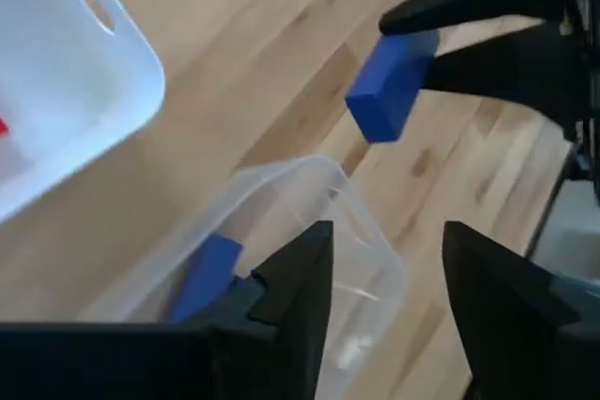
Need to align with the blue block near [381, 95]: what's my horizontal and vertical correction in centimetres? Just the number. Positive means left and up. [0.1, 2.7]
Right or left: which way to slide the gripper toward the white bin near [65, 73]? left
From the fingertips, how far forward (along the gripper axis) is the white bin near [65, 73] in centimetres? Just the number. 14.7
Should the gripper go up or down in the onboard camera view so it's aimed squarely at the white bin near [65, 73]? up
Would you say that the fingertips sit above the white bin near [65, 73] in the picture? no
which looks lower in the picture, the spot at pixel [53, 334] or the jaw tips the spot at pixel [53, 334]
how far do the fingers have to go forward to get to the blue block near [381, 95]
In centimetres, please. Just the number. 6.3
